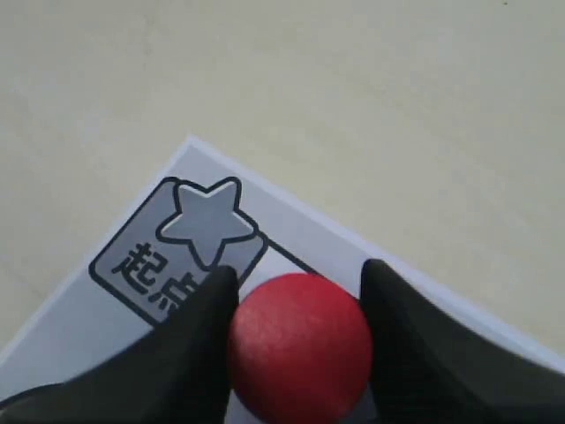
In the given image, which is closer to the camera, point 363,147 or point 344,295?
point 344,295

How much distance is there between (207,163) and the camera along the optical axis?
0.589 feet

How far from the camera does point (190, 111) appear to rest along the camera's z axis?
7.46 inches

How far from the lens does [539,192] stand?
0.535 ft

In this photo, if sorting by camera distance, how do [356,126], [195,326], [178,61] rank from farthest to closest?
1. [178,61]
2. [356,126]
3. [195,326]

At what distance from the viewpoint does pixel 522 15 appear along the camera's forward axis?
0.634 feet

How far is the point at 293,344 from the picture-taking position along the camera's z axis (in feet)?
0.31

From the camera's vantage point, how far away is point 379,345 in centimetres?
10.0

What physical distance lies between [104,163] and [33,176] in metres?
0.03

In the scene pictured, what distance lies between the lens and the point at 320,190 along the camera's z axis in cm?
17.1

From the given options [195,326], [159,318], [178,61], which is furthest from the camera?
[178,61]

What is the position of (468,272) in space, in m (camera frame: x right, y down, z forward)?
(0.066, 0.027, 0.155)

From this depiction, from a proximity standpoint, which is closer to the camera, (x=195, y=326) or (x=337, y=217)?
(x=195, y=326)

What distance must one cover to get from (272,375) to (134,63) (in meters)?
0.16

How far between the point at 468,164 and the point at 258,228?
85mm

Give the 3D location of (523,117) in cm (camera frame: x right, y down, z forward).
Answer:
(9.6, -3.1, 17.5)

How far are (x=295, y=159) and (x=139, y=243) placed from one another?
0.07 m

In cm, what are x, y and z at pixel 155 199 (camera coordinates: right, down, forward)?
(-5.1, 0.2, 17.6)

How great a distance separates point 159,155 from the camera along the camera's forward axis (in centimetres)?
18.3

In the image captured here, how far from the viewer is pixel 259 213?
6.69 inches

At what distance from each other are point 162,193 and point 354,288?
0.08 meters

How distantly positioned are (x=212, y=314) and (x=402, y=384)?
0.04 m

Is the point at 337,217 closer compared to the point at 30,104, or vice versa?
the point at 337,217
